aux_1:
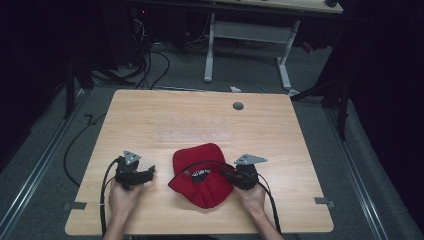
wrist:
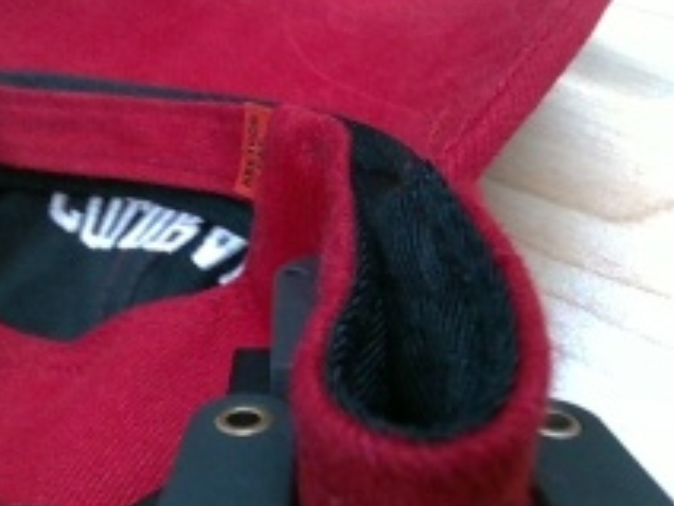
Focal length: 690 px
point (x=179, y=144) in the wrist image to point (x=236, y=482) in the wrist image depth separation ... 9.6 centimetres.
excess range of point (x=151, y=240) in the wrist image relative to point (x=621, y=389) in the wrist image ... 4.0 centimetres.
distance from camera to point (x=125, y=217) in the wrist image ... 17.2 centimetres.
